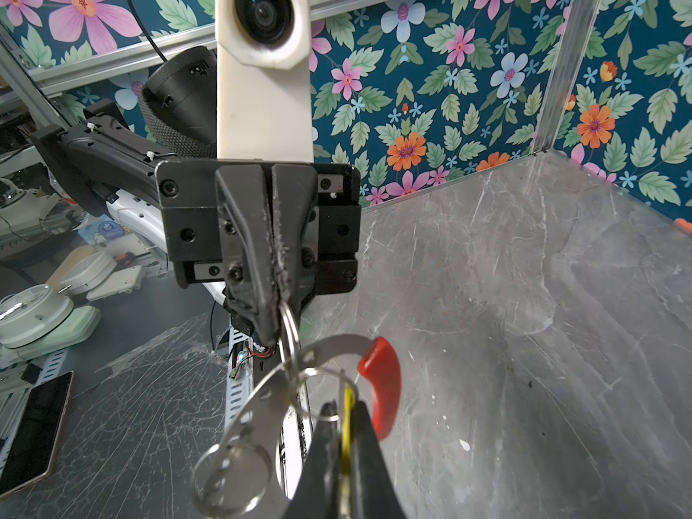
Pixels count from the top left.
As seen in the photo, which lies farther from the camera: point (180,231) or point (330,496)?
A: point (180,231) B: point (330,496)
A
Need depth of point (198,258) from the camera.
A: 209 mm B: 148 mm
B
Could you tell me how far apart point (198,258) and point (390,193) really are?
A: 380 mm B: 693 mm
B
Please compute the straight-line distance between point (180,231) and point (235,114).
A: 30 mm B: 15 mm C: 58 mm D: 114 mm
C
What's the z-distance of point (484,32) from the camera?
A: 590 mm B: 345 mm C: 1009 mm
A
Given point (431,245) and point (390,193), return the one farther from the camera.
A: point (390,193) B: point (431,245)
A
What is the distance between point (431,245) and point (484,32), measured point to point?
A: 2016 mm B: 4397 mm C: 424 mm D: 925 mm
C
